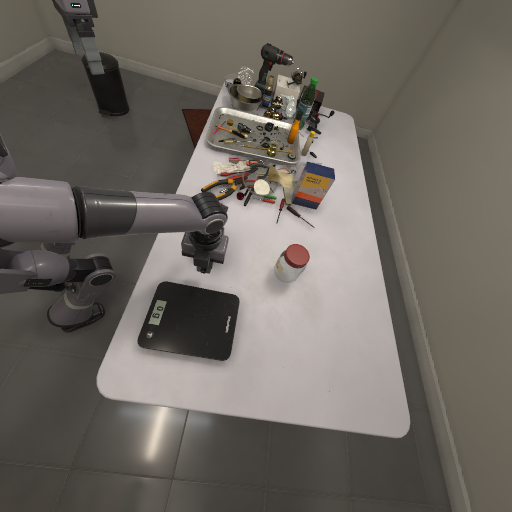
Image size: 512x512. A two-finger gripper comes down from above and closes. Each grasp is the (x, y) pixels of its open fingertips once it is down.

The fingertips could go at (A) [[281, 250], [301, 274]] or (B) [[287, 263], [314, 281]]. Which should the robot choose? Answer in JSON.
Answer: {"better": "A", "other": "finger_hits_object"}

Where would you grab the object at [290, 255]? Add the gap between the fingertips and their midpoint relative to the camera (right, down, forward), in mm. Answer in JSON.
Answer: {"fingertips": [[281, 251], [307, 268]], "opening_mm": 88, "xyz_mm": [108, 11, 659]}

